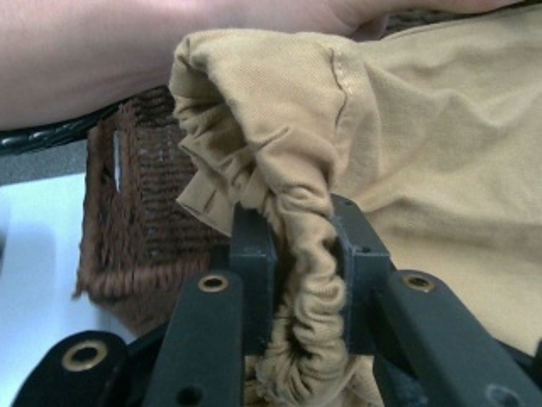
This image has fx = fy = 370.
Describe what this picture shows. A black gripper is pinching a bunched-up piece of tan fabric, with a brown woven basket behind it and a person's bare arm at the top.
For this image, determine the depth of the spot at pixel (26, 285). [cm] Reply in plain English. The distance from the camera to the spot at pixel (26, 285) is 29.1 cm.
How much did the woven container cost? Can't tell from the photo.
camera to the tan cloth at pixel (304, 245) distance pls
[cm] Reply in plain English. Relative to the camera, the tan cloth at pixel (304, 245) sits at a depth of 7.6 cm.
